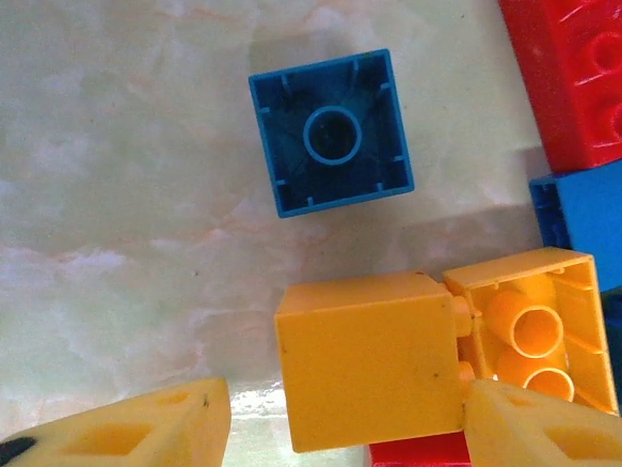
Query: If a horizontal line sweeps down the photo from its top edge, which would it touch first, the yellow brick at (368, 360) or the upturned blue brick at (331, 129)?
Result: The upturned blue brick.
Query: A caption banner slides in from one edge of the photo. From which edge, top or bottom, must it come to cover the upturned blue brick at (331, 129) before the yellow brick at (368, 360)?
Result: Top.
Query: Is more or less of the red brick at (596, 72) found on the photo's right half than on its left half?
Result: More.
Query: Measured horizontally, which is nearer the right border of the photo: the red brick at (596, 72) or the upturned blue brick at (331, 129)?
Result: The red brick.
